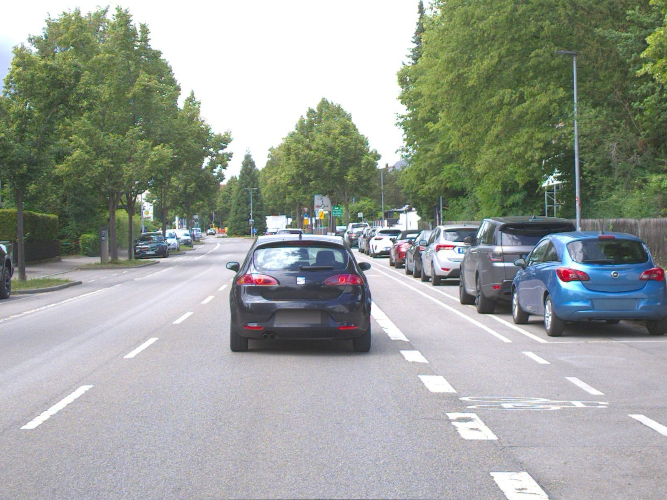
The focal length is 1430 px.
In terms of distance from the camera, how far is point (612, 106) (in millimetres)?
41570

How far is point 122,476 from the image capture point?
8832 mm

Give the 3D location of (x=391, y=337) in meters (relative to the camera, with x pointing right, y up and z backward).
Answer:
(0.81, -1.22, -20.02)

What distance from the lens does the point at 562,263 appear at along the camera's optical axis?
2052cm

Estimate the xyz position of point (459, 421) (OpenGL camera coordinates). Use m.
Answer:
(1.00, -1.35, -11.36)

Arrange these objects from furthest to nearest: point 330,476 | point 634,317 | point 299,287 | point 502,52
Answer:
point 502,52 > point 634,317 > point 299,287 > point 330,476

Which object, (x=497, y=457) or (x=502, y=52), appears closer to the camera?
(x=497, y=457)

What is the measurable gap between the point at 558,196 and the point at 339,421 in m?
43.8

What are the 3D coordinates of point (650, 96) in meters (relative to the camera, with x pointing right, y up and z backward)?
(8.87, 4.28, -40.02)

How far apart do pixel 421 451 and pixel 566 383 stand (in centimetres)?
493

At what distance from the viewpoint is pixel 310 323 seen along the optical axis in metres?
16.3

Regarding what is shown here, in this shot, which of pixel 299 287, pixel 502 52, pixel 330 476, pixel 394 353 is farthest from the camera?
pixel 502 52

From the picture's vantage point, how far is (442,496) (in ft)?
27.1

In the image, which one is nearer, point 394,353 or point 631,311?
point 394,353

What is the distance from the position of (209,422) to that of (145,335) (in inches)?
363

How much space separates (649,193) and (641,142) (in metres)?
4.71

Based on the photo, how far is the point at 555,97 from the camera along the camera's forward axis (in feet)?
134

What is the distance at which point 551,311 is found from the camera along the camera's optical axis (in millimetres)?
21137

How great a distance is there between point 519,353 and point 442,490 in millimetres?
9448

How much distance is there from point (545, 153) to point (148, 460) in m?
32.7

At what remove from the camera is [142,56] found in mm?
60519

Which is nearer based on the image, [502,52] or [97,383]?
[97,383]

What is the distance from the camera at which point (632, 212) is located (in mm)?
37577
